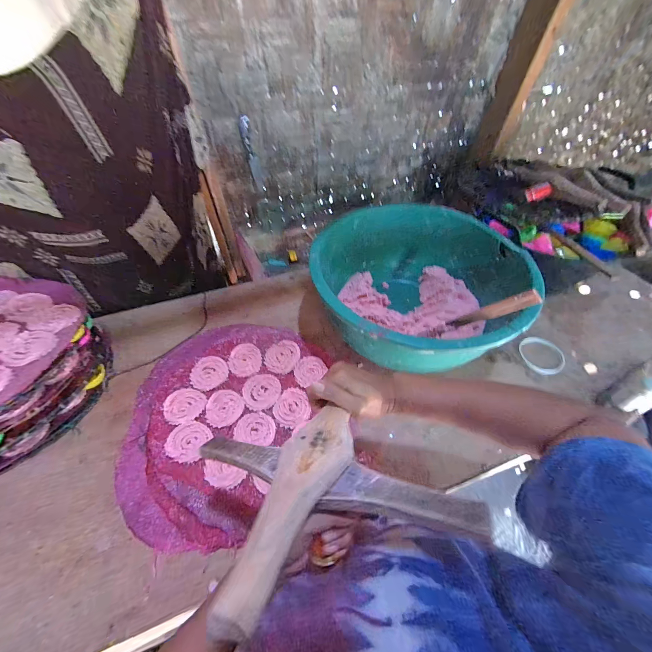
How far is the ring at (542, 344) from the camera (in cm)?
66.1
